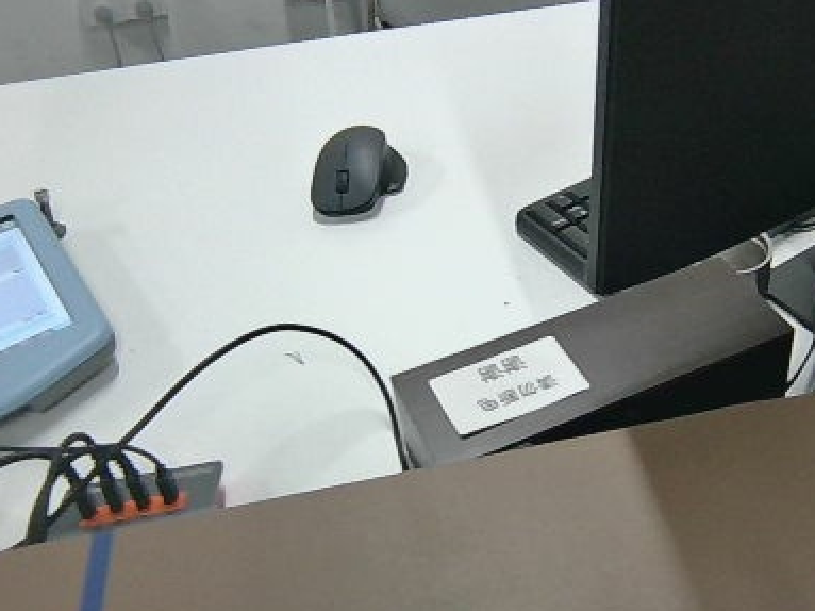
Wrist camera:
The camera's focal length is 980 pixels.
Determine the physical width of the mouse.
8.0cm
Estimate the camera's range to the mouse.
79.7cm
